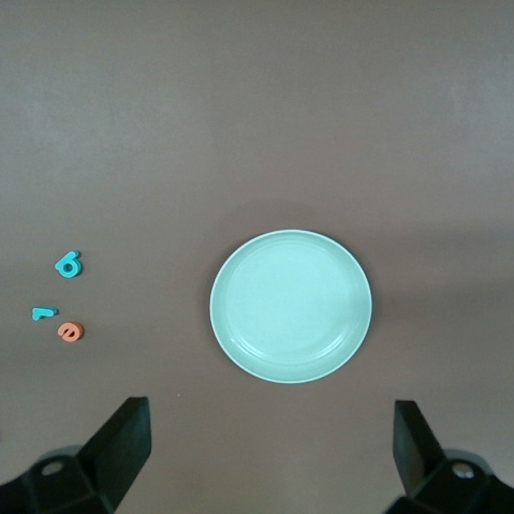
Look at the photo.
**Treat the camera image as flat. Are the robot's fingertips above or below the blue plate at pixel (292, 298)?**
below

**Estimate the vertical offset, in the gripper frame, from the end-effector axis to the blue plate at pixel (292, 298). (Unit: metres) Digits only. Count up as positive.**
-0.034

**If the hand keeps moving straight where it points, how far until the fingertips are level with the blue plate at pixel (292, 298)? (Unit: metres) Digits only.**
0.363

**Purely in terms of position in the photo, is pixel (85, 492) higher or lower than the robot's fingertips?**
lower

